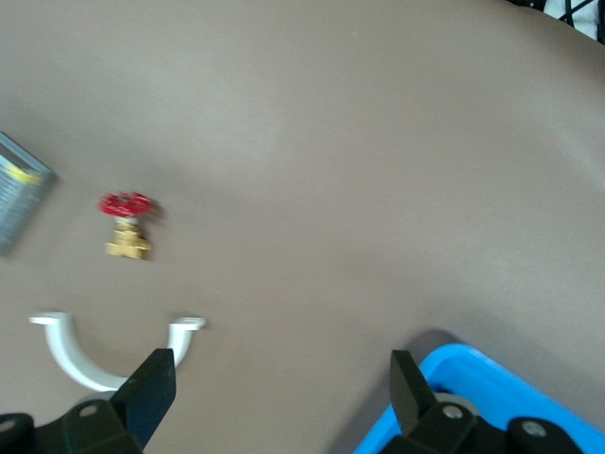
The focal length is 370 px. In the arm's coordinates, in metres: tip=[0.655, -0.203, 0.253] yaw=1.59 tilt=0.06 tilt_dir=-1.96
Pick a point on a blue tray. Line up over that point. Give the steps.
Blue tray: at (457, 368)
Where the gripper would land: (309, 269)
Error right in the image ≈ 0.168 m
Error up in the image ≈ -0.117 m
Image right, in the arm's axes = (cos(yaw), sin(yaw)) = (cos(1.59), sin(1.59)) = (-0.019, 1.000)
Image up, in the arm's axes = (-sin(yaw), cos(yaw)) = (-1.000, -0.019)
Move = error right × image right + error up × image up = 0.168 × (-0.019, 1.000) + (-0.117) × (-1.000, -0.019) = (0.114, 0.170) m
Goal = tip + move = (0.655, -0.203) + (0.114, 0.170) = (0.769, -0.033) m
Distance to move = √(0.114² + 0.170²) = 0.205 m
Already lined up (within 0.02 m)? 0.205 ≥ 0.02, so no
